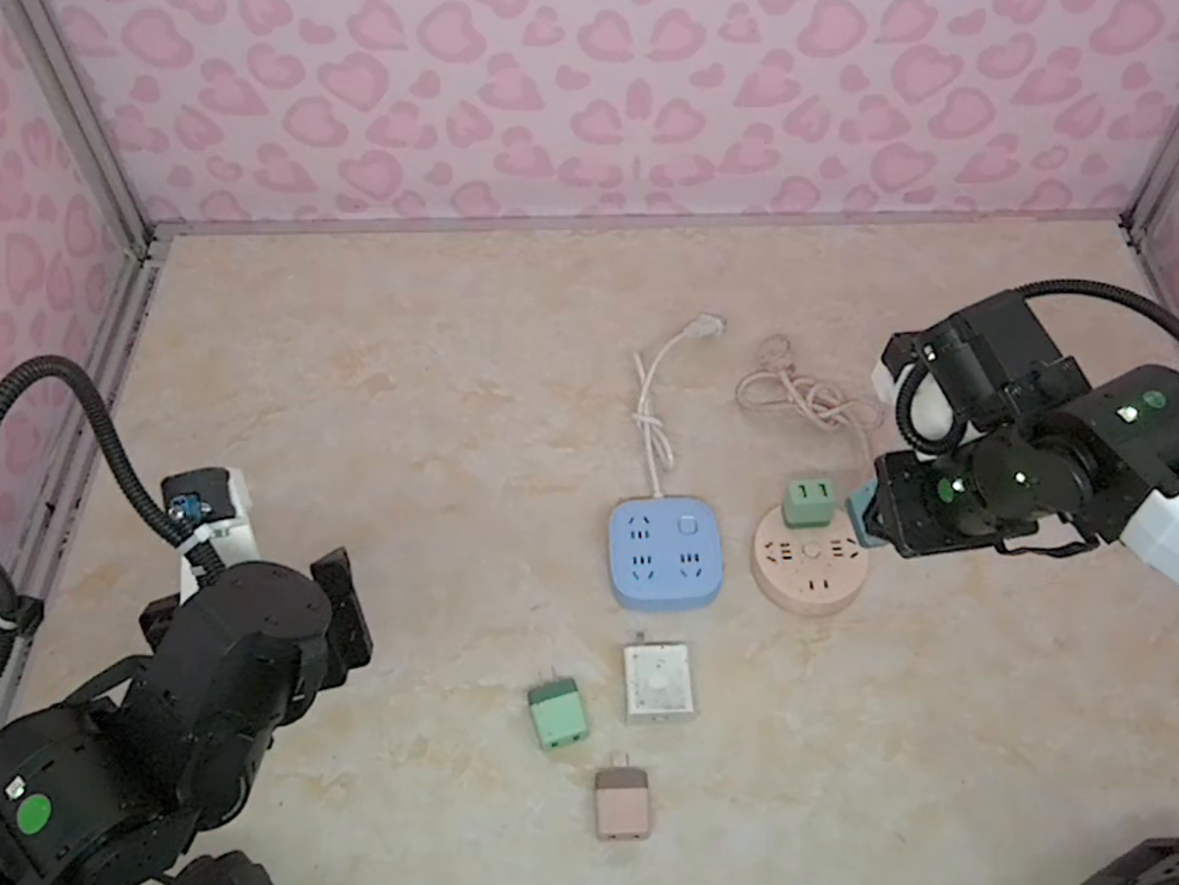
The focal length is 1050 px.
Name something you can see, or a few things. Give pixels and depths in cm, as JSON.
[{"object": "pink plug adapter", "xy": [620, 798], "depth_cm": 81.8}, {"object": "white power strip cable", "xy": [709, 327], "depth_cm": 111.2}, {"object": "blue square power strip", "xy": [666, 553], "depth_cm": 93.3}, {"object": "white square plug adapter", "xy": [658, 674], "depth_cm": 86.7}]
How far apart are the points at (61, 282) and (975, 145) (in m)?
1.016
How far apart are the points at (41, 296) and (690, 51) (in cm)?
71.9
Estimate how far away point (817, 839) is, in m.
0.813
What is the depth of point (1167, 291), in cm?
121.9
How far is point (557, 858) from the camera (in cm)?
80.8
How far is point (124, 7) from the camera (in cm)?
104.8
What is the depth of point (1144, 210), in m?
1.238
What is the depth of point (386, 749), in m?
0.859
